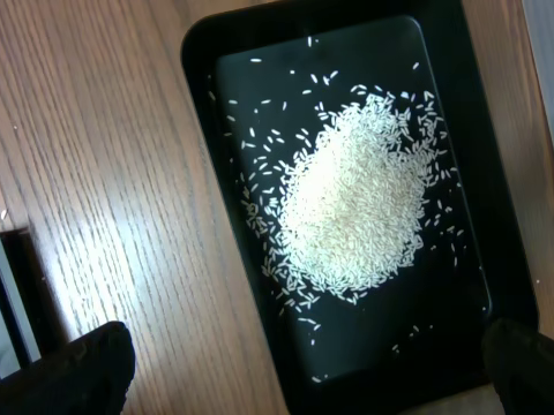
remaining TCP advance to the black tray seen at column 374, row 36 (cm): 23.4
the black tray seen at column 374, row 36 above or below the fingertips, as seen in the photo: above
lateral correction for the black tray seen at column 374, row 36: right
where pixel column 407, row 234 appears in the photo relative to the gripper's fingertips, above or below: above
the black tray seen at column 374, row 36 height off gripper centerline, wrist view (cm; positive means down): -6.5
